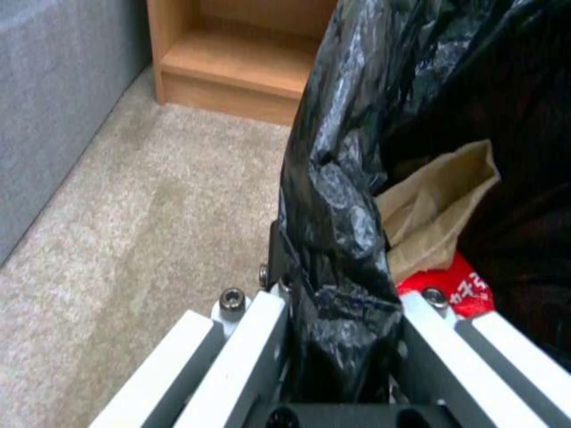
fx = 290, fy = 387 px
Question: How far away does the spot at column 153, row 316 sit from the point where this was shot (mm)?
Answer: The spot at column 153, row 316 sits about 339 mm away.

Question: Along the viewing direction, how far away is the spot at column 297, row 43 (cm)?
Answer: 78 cm or so.

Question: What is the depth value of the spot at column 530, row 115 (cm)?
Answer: It's roughly 16 cm from the lens.

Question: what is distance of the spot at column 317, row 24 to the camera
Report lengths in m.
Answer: Roughly 0.81 m.

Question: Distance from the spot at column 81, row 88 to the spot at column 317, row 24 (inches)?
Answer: Around 24 in.

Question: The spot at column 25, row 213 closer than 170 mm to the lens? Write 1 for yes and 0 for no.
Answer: 0

